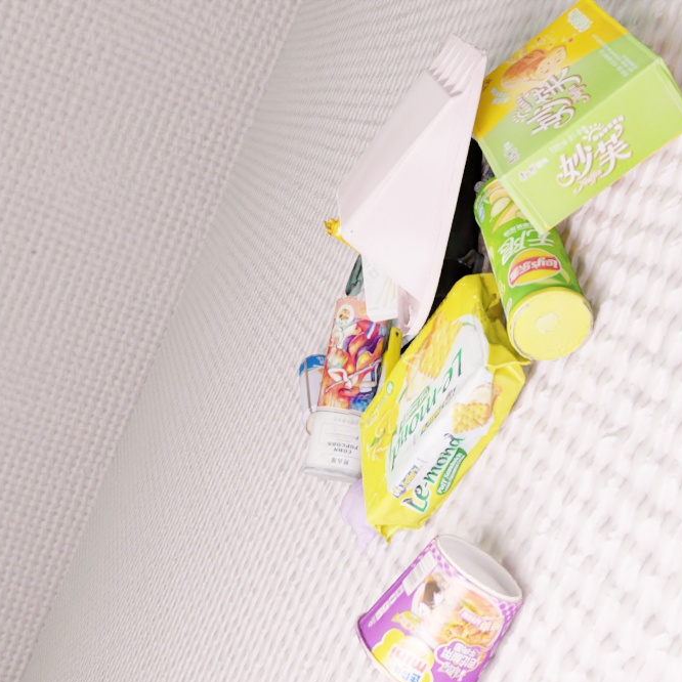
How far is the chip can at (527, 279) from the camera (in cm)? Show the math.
Opposite edges: (489, 174), (551, 360)
Real span parallel to the image plane ≈ 17.7 cm
Span in the image = √((551 − 489)² + (360 − 174)²) = 196 px
Focal length ≈ 940 px
Depth = focal length × real span / span in the image = 940 × 17.7 / 196 = 84.9 cm
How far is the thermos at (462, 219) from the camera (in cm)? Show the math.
Opposite edges: (474, 139), (433, 313)
Real span parallel to the image plane ≈ 19.9 cm
Span in the image = √((474 − 433)² + (313 − 139)²) = 179 px
Depth = focal length × real span / span in the image = 940 × 19.9 / 179 = 104.5 cm
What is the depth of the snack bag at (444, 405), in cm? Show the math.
Opposite edges: (489, 274), (386, 538)
Real span parallel to the image plane ≈ 27.4 cm
Span in the image = √((489 − 386)² + (538 − 274)²) = 283 px
Depth = focal length × real span / span in the image = 940 × 27.4 / 283 = 91.0 cm
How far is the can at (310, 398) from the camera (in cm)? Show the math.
Opposite edges: (316, 354), (305, 433)
Real span parallel to the image plane ≈ 10.8 cm
Span in the image = √((316 − 305)² + (433 − 354)²) = 80 px
Depth = focal length × real span / span in the image = 940 × 10.8 / 80 = 126.9 cm
